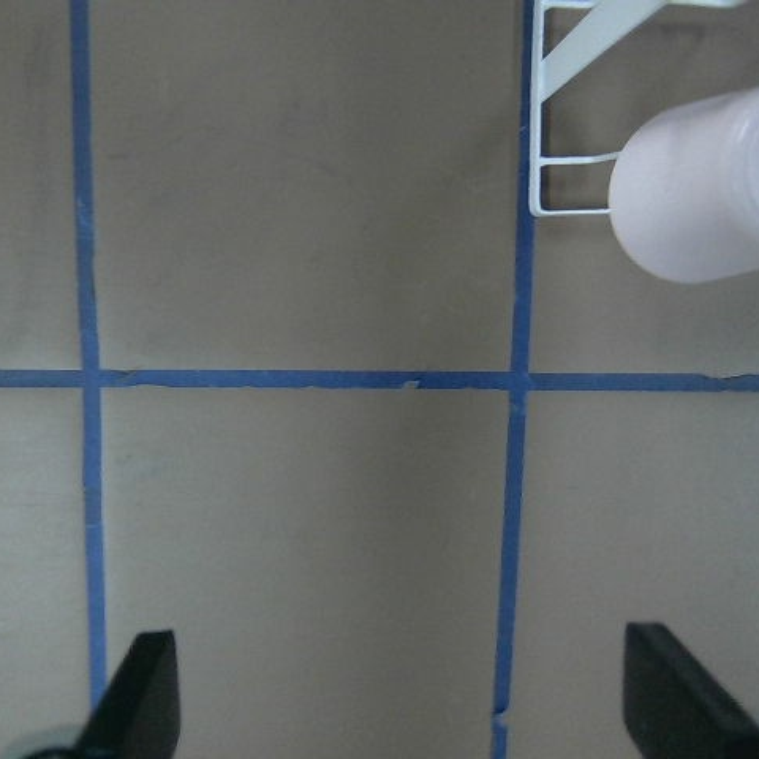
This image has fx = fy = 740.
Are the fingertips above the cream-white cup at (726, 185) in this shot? no
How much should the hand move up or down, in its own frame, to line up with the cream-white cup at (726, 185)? up by 112 mm
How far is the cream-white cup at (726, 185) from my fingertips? 189 mm
